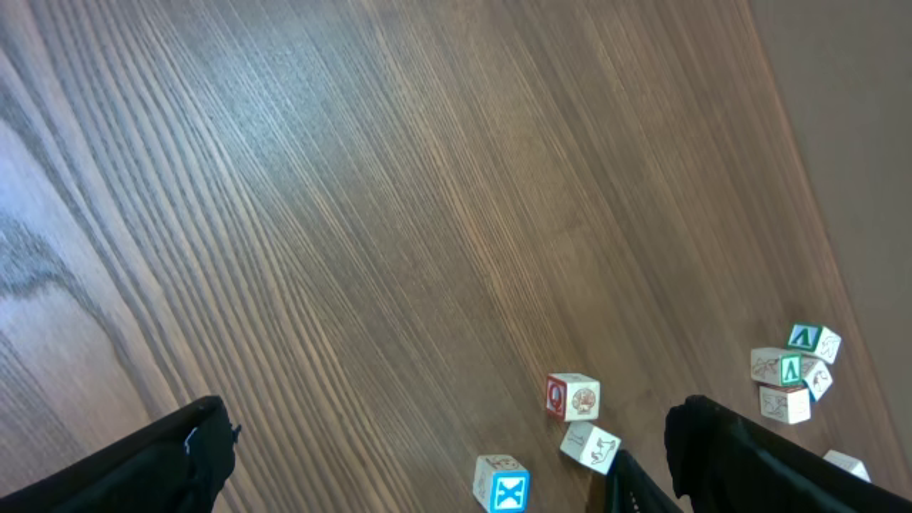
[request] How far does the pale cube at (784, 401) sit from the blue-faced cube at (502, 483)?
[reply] 303 millimetres
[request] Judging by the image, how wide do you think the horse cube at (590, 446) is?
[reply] 28 millimetres
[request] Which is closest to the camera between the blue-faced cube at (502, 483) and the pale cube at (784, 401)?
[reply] the blue-faced cube
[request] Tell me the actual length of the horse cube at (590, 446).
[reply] 40 millimetres
